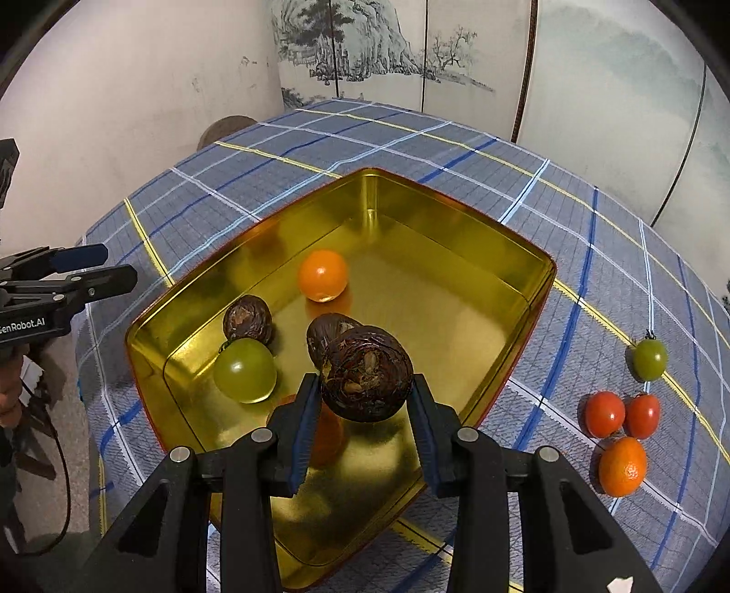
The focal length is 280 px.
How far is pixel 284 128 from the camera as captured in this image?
1.462 ft

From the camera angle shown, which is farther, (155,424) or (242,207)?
(242,207)

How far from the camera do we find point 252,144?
0.41m

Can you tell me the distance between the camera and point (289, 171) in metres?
0.32

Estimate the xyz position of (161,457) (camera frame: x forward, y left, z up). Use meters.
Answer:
(0.131, 0.133, -0.098)

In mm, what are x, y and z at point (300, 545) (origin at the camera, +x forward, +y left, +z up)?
(107, 33, -125)

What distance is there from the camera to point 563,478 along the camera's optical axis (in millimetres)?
51

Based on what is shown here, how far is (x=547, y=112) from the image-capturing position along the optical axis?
49.6 cm

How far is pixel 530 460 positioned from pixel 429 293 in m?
0.15

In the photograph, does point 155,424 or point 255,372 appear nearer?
point 155,424

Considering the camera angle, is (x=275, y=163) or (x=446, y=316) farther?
(x=275, y=163)

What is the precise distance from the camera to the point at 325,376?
107mm

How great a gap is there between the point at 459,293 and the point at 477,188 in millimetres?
173

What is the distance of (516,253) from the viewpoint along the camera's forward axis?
0.579ft

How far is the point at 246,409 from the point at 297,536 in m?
0.08

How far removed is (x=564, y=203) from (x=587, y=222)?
0.04m

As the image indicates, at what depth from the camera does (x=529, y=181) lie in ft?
1.03

